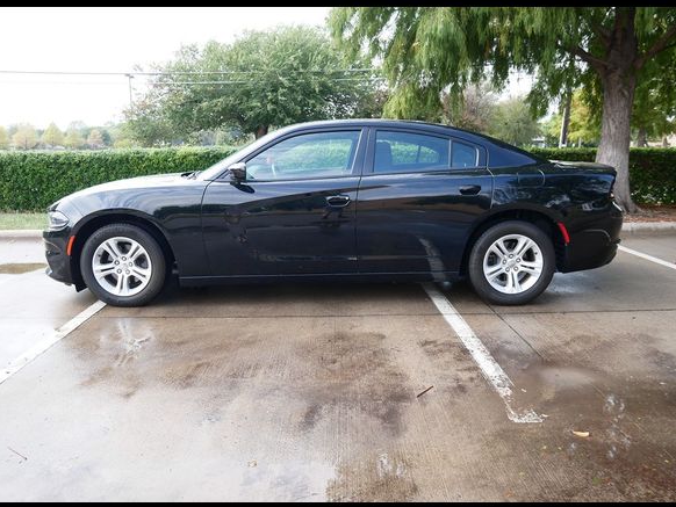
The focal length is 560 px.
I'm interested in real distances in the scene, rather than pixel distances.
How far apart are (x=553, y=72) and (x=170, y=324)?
9.21 metres

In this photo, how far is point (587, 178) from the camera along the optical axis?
492 cm

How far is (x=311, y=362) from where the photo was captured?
3787 mm

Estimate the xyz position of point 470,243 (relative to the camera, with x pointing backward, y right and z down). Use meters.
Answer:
(-4.95, 1.17, -0.09)

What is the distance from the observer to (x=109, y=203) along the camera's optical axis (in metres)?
4.81

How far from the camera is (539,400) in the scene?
127 inches

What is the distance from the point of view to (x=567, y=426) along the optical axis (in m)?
2.93

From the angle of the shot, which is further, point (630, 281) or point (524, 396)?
point (630, 281)

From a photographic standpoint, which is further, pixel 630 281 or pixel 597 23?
pixel 597 23

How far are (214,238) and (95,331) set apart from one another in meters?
1.19

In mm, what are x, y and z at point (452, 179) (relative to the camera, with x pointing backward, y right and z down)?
(-4813, 979, -637)

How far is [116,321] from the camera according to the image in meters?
4.65

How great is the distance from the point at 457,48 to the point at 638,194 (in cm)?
507

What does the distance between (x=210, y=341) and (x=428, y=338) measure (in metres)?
1.64

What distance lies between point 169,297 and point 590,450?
391 cm

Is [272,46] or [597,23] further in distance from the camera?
[272,46]

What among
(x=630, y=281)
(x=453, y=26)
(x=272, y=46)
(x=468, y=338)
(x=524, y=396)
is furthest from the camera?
(x=272, y=46)

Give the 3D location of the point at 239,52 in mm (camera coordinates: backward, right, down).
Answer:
(-37944, -6658, -13615)

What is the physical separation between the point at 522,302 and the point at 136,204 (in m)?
3.47

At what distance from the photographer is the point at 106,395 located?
3315 mm

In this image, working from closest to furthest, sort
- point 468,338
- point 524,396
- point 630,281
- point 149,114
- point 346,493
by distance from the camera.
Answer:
point 346,493, point 524,396, point 468,338, point 630,281, point 149,114

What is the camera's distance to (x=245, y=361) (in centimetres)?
382

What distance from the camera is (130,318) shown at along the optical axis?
4.75 metres
